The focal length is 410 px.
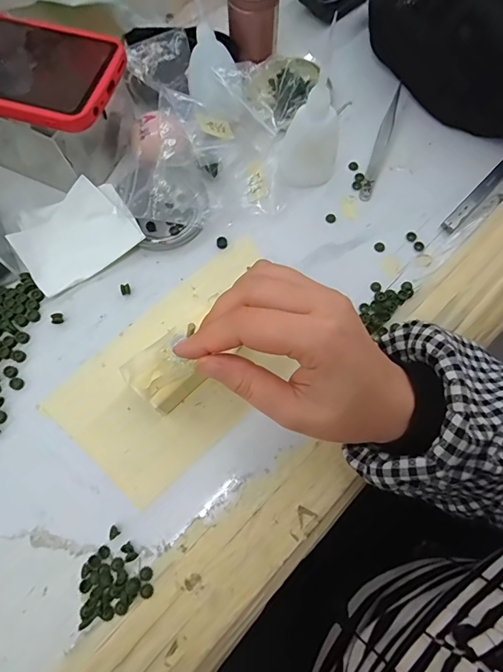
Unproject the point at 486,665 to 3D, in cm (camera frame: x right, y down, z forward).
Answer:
(11.4, 16.0, 19.5)

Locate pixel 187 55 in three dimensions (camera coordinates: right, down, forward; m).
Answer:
(-0.056, -0.245, 0.358)

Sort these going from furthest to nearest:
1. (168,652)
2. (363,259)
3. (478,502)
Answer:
1. (363,259)
2. (478,502)
3. (168,652)

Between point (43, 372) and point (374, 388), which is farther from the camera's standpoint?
point (43, 372)

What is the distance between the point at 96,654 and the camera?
0.796 feet

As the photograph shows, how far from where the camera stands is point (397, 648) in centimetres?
24.0

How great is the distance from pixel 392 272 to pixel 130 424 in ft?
0.761

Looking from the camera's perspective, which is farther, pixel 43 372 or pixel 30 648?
pixel 43 372

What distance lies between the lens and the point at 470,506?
28.8 centimetres

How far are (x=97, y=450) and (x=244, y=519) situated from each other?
11.1 centimetres

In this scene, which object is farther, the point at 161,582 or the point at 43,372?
the point at 43,372

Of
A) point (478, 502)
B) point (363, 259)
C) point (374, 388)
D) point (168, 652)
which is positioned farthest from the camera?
point (363, 259)

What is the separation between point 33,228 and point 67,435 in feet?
0.535

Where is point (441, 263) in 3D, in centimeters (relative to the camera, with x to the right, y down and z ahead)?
(15.2, -5.8, 32.4)

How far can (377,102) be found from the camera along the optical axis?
0.377 m

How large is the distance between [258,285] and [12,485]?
0.218 m

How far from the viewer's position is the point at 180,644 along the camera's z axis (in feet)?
0.801

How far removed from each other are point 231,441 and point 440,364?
145 mm

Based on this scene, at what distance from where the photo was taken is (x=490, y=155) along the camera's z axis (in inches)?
13.85

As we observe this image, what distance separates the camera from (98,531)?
0.869 feet

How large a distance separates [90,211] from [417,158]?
28.0 cm

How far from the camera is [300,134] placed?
305 mm

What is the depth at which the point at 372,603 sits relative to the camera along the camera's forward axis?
0.323m
